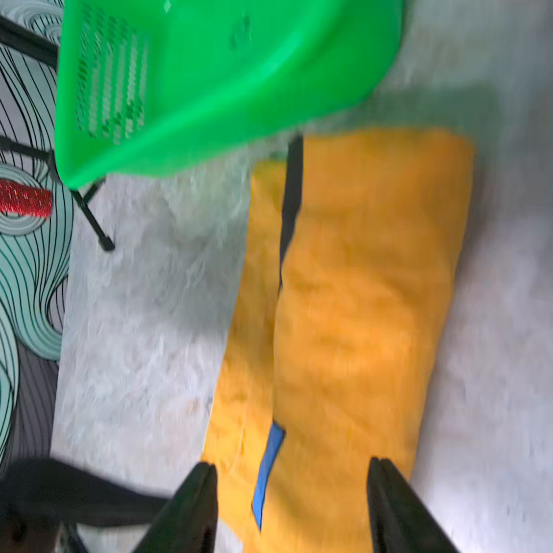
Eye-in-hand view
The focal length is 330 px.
How far laterally do the gripper fingers have to travel to be aligned with the cloth at 341,315?
2.8 cm right
How far is the cloth at 341,315 beyond where the jaws currently end, along the gripper axis?
Around 7.8 cm
For alignment with the cloth at 341,315, how much vertical motion in the tool frame does the gripper need?
0.5 cm up
